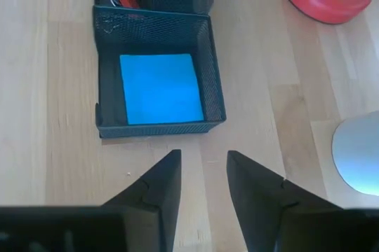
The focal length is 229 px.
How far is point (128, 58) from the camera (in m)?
0.234
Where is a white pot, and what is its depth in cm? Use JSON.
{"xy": [376, 157], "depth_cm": 22.4}
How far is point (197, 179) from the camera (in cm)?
22.9
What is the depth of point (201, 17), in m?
0.206
